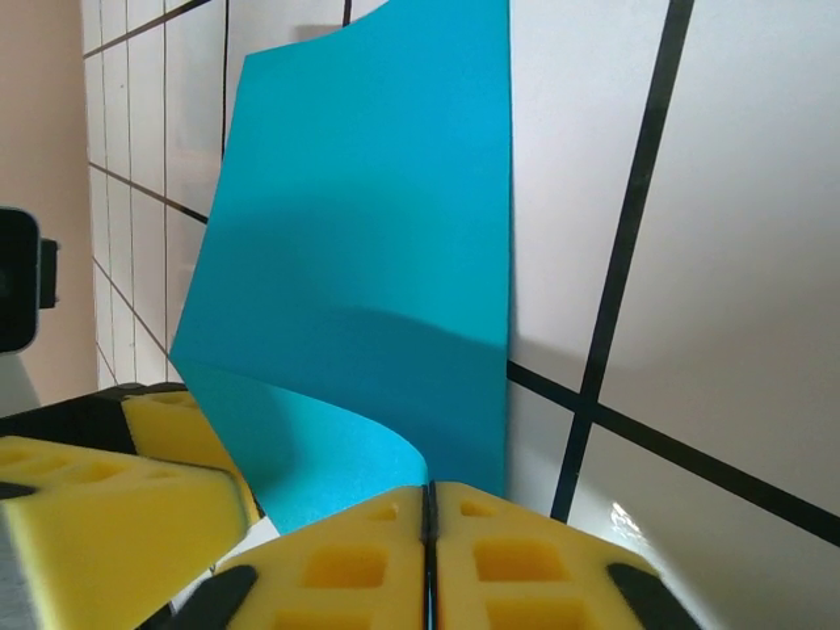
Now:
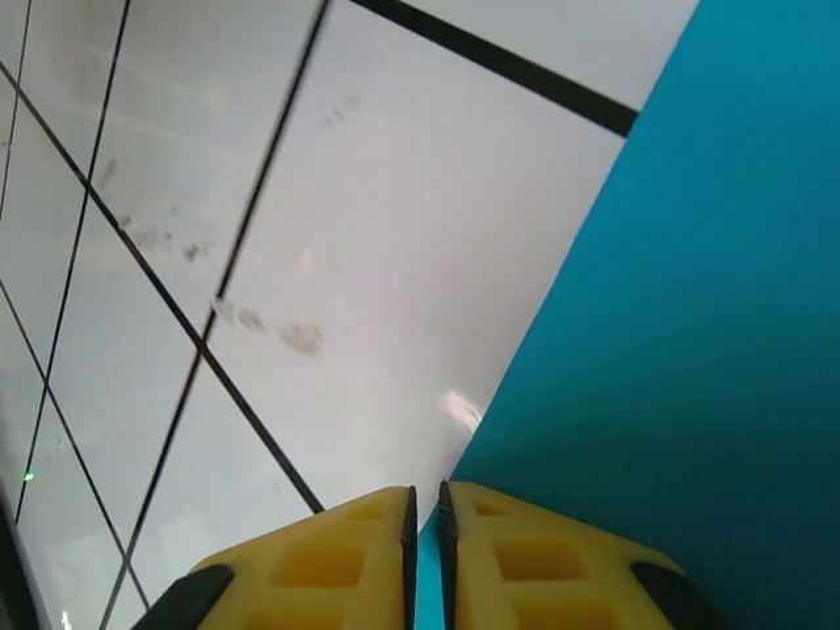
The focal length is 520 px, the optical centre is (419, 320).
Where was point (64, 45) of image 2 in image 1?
[147, 280]
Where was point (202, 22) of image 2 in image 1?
[189, 255]
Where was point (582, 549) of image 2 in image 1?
on the gripper
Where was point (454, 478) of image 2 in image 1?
on the gripper
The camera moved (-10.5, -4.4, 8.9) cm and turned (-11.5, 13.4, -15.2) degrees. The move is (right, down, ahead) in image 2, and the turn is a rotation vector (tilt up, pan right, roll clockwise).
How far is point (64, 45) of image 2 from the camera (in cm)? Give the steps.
Match in image 1: (147, 280)
Lens distortion: small
Corrected for the turn = (147, 280) rotated by (11.5, -13.4, 15.2) degrees = (-13, 49)
Parallax in x = -13 − 64 = -77 px
Pixels from centre = -13 − 419 = -432 px
Depth = (focal length × move right − pixels from centre × move ahead) ÷ parallax = (520 × (-10.5) − (-432) × 8.9) ÷ (-77) = (-5460 − (-3844.8)) ÷ (-77) = -1615.2 ÷ (-77) = 21.0 cm
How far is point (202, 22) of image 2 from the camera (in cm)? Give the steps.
Match in image 1: (189, 255)
Lens distortion: small
Corrected for the turn = (189, 255) rotated by (11.5, -13.4, 15.2) degrees = (51, 36)
Parallax in x = 51 − 202 = -151 px
Pixels from centre = 51 − 419 = -368 px
Depth = (focal length × move right − pixels from centre × move ahead) ÷ parallax = (520 × (-10.5) − (-368) × 8.9) ÷ (-151) = (-5460 − (-3275.2)) ÷ (-151) = -2184.8 ÷ (-151) = 14.5 cm
